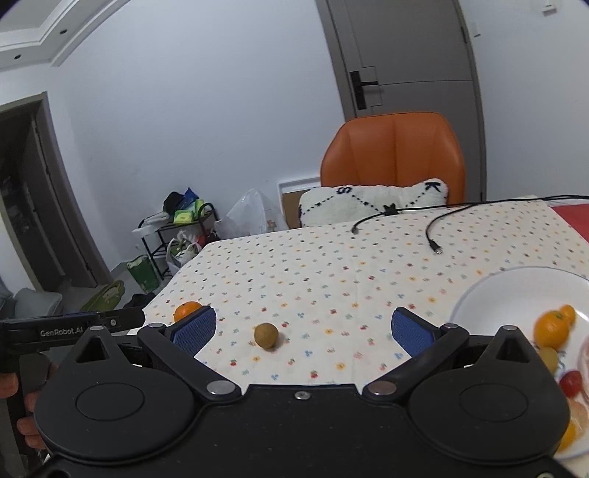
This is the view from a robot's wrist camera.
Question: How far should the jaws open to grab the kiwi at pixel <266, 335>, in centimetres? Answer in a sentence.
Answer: From the image, the width of the kiwi at pixel <266, 335> is estimated at 2.7 centimetres.

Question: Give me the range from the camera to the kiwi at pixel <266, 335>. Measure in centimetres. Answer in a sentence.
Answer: From the lens, the kiwi at pixel <266, 335> is about 27.0 centimetres away.

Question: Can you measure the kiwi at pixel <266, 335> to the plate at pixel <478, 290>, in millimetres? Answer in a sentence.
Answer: The distance of the kiwi at pixel <266, 335> from the plate at pixel <478, 290> is about 215 millimetres.

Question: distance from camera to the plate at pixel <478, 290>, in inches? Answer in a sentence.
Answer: The camera is separated from the plate at pixel <478, 290> by 8.6 inches.

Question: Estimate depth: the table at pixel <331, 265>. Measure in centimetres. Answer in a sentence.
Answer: In camera coordinates, the table at pixel <331, 265> has a depth of 39.1 centimetres.

